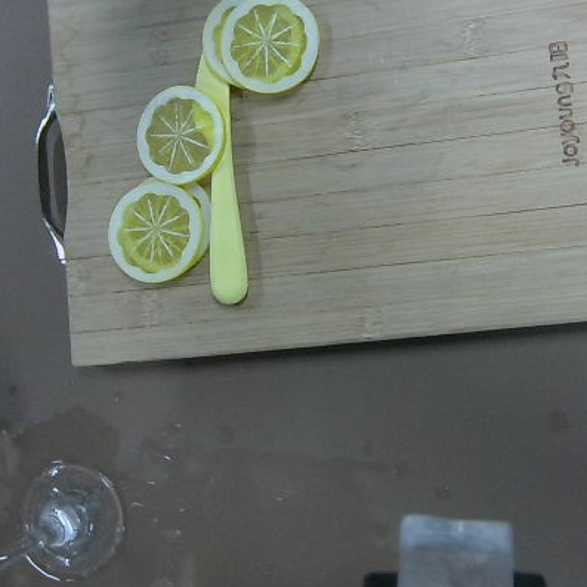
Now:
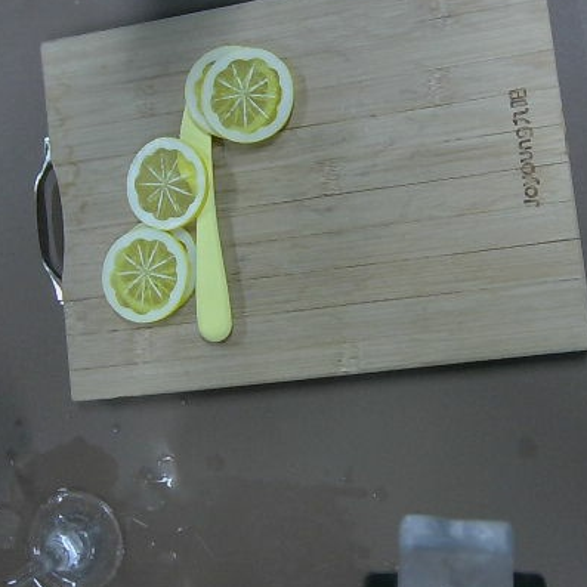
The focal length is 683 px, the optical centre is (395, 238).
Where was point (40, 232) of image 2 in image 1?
[41, 187]
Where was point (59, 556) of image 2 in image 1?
[54, 532]
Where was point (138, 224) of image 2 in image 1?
[148, 177]
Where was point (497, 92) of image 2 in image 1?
[536, 45]
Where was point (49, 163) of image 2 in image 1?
[53, 113]
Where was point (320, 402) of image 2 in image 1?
[338, 371]
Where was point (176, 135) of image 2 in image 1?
[192, 84]
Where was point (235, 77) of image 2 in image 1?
[257, 23]
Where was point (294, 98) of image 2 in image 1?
[320, 47]
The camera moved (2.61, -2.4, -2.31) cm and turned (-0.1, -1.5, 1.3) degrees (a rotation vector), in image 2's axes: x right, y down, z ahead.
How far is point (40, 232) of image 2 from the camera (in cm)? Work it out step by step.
In image 1: (41, 187)
Lens distortion: small
With the camera's turn undone = (41, 187) rotated by (0.1, 1.5, -1.3) degrees = (62, 194)
Parallax in y = 194 − 232 = -38 px
Pixels from centre = 194 − 238 = -44 px
Depth = (focal length × move down − pixels from centre × move ahead) / parallax = (683 × (-2.4) − (-44) × (-2.31)) / (-38) = (-1639.2 − 101.64) / (-38) = -1740.84 / (-38) = 45.8 cm
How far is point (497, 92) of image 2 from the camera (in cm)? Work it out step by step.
In image 1: (536, 45)
Lens distortion: small
With the camera's turn undone = (536, 45) rotated by (0.1, 1.5, -1.3) degrees = (550, 39)
Parallax in x = 550 − 497 = 53 px
Pixels from centre = 550 − 395 = 155 px
Depth = (focal length × move right − pixels from centre × move ahead) / parallax = (683 × 2.61 − 155 × (-2.31)) / 53 = (1782.63 − (-358.05)) / 53 = 2140.68 / 53 = 40.4 cm
